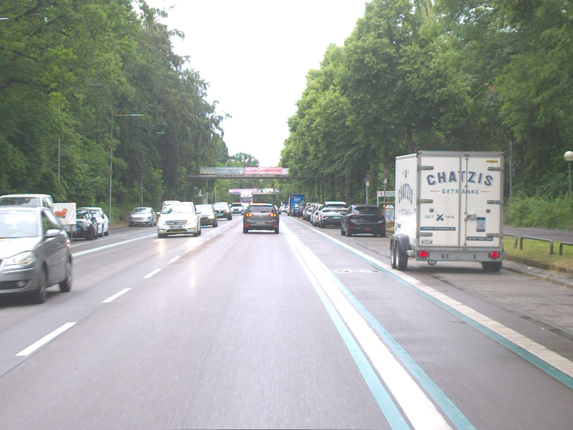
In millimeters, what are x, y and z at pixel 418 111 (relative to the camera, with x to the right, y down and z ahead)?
(6044, -4673, 56209)

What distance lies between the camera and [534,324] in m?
15.3

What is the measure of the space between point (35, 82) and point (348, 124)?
23410 millimetres

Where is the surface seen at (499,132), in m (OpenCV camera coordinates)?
(12.32, -4.78, 71.39)

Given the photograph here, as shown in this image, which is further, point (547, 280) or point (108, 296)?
point (547, 280)

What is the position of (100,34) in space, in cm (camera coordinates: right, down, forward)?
(-870, -837, 5706)

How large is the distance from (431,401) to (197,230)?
45.2 m

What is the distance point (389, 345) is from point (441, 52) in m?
44.1

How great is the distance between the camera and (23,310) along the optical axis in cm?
1666

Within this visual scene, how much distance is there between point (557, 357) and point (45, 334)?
5508 mm

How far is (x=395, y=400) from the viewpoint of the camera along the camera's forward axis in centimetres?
941

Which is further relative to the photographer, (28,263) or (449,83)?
(449,83)

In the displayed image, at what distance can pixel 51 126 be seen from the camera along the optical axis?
2387 inches

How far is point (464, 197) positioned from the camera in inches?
1003

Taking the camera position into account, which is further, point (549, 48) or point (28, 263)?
point (549, 48)

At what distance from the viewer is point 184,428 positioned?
7.99m

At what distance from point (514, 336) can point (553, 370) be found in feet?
9.43

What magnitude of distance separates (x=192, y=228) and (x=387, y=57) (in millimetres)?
11883

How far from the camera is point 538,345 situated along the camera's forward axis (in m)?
13.0

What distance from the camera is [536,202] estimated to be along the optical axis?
54834mm

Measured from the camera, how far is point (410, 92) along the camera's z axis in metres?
56.3

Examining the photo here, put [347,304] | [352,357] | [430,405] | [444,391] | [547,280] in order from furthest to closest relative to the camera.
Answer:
[547,280]
[347,304]
[352,357]
[444,391]
[430,405]

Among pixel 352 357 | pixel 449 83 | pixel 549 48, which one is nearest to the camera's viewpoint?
pixel 352 357
